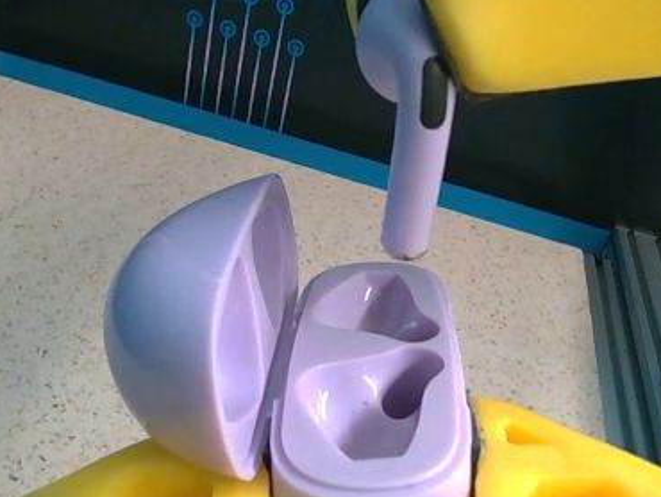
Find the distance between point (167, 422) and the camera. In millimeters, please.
about 65 mm
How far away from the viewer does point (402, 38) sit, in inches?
about 2.9 in
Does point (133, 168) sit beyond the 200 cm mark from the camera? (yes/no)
no
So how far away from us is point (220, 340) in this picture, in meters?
about 0.065 m
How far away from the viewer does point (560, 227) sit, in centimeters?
about 70.8 cm
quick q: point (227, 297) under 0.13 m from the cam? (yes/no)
yes
